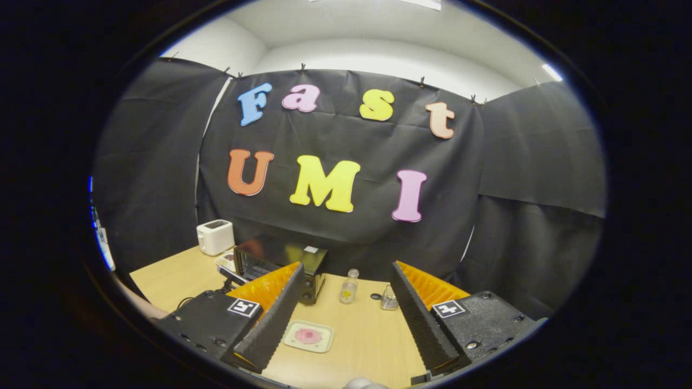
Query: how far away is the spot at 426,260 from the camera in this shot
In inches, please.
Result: I'd estimate 34.4 in.
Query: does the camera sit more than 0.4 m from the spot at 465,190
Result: yes
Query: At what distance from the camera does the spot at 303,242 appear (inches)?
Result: Roughly 36.4 in from the viewpoint.
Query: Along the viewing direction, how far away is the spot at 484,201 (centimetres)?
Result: It's roughly 77.1 cm from the lens.
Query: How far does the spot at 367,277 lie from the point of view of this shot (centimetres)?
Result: It's about 90.9 cm away.
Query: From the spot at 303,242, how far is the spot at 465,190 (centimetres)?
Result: The distance is about 100.3 cm.
